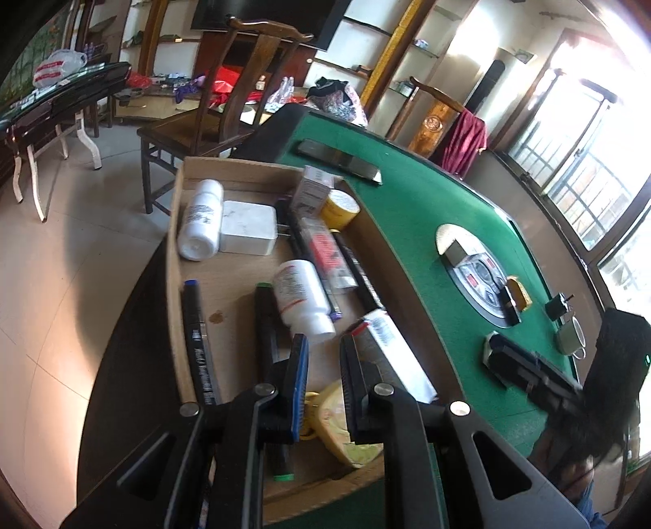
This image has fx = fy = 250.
the on-screen vertical direction for getting the black phone to the white bottle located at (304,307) is down
the depth move for the white bottle to reach the small carton located at (310,195), relative to the camera, is farther
Toward the white bottle, the small carton located at (310,195) must move in the image in this vertical direction: down.
